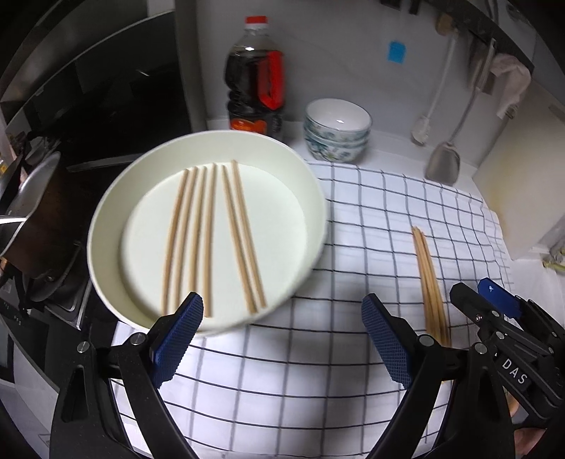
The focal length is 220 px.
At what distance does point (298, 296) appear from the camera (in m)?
0.25

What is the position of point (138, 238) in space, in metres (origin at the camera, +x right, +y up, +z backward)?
(-0.200, -0.002, -0.253)

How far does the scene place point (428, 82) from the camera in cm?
28.0

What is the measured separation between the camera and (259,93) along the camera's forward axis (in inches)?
11.04

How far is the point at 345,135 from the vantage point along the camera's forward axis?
30.6 centimetres

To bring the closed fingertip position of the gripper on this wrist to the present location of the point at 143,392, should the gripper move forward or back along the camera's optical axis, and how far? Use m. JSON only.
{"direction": "back", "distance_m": 0.088}

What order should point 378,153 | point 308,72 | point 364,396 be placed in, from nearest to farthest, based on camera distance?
1. point 364,396
2. point 308,72
3. point 378,153

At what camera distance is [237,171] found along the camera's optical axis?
324mm

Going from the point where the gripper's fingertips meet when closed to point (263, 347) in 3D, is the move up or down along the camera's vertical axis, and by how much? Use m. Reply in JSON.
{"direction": "down", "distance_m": 0.087}

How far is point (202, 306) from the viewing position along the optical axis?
0.11 metres

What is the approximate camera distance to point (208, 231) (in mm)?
263

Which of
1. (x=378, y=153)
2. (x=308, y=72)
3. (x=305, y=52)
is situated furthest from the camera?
(x=378, y=153)

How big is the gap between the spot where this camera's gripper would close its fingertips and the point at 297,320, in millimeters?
122

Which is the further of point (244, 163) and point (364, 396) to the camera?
point (244, 163)

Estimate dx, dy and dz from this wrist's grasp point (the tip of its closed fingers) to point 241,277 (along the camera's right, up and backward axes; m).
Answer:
(-0.046, -0.011, -0.105)

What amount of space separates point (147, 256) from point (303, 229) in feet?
0.68

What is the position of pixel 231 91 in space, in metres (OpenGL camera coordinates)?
(-0.083, 0.233, -0.287)

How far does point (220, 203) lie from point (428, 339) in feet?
0.92

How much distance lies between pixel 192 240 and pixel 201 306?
0.17m

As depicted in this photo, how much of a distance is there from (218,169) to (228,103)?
0.12 m

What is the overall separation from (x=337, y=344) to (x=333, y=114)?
0.37m

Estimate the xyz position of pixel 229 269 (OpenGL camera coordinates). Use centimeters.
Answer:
(-6.1, -3.7, -24.0)

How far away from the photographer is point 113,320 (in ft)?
0.67

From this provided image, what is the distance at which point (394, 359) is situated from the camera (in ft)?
0.23

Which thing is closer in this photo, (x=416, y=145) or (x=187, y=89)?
(x=187, y=89)

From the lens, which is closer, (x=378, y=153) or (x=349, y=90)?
(x=349, y=90)

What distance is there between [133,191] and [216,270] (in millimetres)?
189
